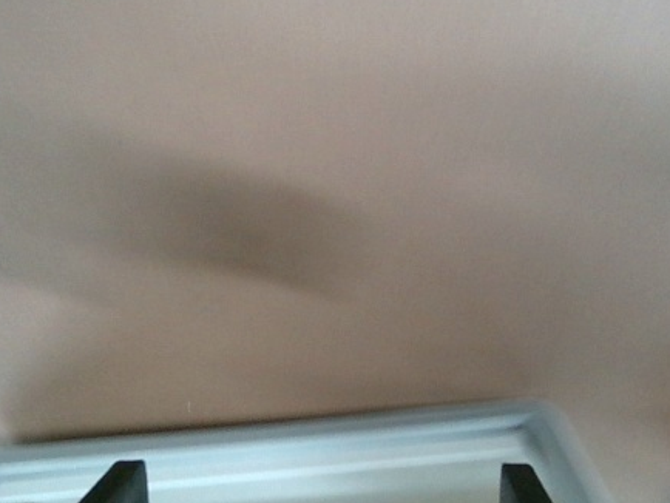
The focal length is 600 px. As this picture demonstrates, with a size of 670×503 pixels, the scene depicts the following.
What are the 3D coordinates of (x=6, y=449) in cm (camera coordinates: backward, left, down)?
(-28.6, 15.6, 9.4)

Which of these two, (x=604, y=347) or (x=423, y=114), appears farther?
(x=604, y=347)

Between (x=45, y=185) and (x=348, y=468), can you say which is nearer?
(x=45, y=185)

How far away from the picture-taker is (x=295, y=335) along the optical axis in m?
0.267

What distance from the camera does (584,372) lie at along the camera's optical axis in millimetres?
286

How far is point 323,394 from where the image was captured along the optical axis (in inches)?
11.24

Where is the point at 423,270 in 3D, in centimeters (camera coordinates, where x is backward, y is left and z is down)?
(-25.3, -3.8, 0.8)

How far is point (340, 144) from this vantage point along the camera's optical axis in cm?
22.3

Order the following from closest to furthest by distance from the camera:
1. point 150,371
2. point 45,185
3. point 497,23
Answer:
point 497,23
point 45,185
point 150,371

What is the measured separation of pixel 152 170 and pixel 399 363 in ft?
0.453

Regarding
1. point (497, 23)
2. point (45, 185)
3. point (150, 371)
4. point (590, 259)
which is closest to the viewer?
point (497, 23)

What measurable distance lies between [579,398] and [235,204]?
0.197m

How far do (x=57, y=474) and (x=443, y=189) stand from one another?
8.52 inches

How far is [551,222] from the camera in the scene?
0.797ft

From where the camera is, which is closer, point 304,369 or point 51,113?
point 51,113

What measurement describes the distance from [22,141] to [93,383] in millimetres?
116

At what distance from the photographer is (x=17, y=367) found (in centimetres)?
27.0

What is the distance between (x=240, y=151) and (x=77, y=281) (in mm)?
90

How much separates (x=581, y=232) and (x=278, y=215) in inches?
4.93

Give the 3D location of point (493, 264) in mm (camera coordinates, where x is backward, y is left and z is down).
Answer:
(-252, -67, 6)

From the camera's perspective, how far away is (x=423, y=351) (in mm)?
275

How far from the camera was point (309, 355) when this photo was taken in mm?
273

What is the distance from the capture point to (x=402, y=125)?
0.220m
